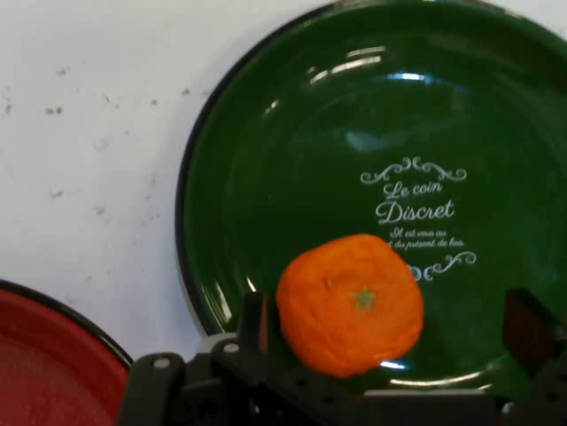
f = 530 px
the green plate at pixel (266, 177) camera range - 10.9 inches
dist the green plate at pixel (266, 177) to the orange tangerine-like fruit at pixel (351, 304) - 3.6 inches
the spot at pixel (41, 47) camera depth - 12.1 inches
